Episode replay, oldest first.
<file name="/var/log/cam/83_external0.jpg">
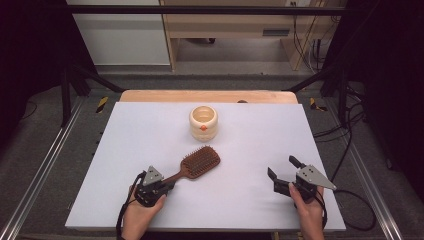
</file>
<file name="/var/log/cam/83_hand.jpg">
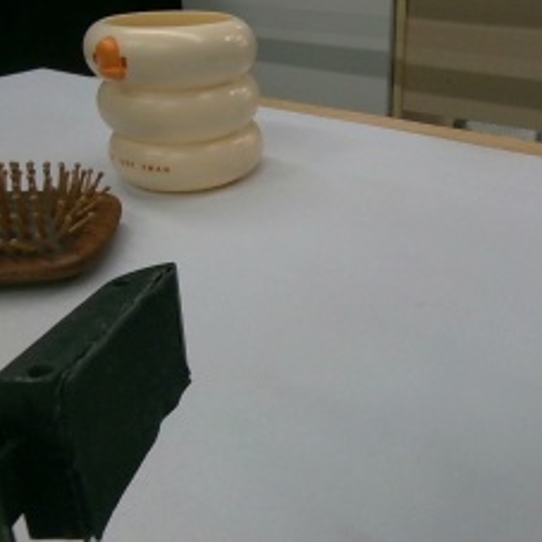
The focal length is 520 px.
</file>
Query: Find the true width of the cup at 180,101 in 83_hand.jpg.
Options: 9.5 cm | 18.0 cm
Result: 9.5 cm
